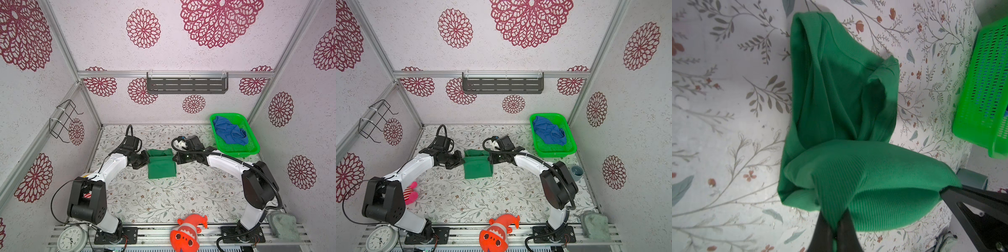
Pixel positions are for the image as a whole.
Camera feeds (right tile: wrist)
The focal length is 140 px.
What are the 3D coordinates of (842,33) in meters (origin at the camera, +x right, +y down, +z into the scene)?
(0.002, -0.109, 0.177)

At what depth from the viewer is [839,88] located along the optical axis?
19.4 centimetres

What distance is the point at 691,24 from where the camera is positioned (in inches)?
4.39

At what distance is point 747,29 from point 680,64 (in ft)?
0.202

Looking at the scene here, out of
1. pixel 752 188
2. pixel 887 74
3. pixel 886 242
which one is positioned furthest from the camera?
pixel 886 242

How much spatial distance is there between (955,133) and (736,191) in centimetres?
54.3

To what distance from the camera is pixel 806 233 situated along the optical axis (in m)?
0.213

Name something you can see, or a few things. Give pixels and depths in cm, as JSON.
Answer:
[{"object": "basket", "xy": [995, 91], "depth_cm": 35.9}]

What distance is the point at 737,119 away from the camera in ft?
0.461

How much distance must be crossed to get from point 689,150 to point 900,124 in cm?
31.3

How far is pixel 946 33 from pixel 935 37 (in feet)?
0.173

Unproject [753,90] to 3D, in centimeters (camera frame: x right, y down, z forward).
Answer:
(-9.0, -3.5, 14.4)

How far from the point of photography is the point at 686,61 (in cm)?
11.3

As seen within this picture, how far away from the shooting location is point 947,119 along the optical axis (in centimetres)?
41.4

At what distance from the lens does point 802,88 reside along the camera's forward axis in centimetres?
16.5

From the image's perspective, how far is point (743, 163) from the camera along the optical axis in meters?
0.150

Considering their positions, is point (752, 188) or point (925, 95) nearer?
point (752, 188)

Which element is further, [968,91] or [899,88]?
[968,91]
